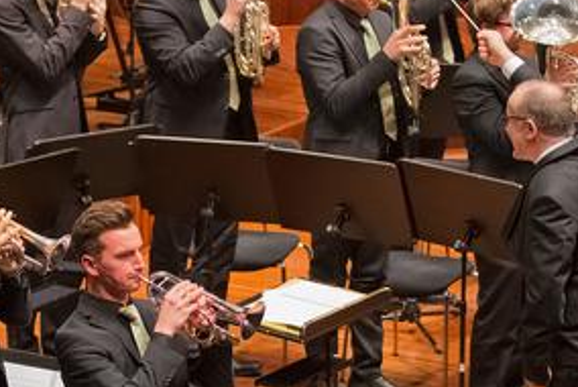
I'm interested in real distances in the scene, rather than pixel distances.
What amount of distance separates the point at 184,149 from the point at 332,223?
53cm

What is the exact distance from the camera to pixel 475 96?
15262 mm

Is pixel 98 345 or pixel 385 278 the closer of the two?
pixel 98 345

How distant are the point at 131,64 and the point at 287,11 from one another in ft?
6.01

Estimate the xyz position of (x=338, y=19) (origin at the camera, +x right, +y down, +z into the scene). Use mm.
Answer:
(163, -569, 15896)

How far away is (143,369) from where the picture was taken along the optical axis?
36.1ft

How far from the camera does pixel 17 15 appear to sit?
52.0 feet

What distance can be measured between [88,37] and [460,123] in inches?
56.0

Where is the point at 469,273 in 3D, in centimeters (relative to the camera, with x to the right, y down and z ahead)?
(66, 30, 1789)

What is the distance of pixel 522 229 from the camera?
12896mm

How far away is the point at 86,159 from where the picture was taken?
48.3 feet

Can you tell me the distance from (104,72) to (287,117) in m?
1.50

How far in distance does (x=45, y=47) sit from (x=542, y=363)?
11.4ft

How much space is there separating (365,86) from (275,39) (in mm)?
845

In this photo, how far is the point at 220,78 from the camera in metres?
16.2

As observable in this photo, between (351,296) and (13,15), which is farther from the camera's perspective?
(13,15)

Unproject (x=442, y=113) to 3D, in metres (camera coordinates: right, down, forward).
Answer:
(0.53, -0.28, 16.89)

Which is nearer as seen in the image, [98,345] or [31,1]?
[98,345]

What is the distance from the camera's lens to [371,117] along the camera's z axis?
52.4 ft

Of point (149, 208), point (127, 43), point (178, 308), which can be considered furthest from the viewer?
point (127, 43)

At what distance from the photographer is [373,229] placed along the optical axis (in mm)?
14479

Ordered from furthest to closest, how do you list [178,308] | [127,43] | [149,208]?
[127,43], [149,208], [178,308]

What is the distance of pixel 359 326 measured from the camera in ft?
53.3
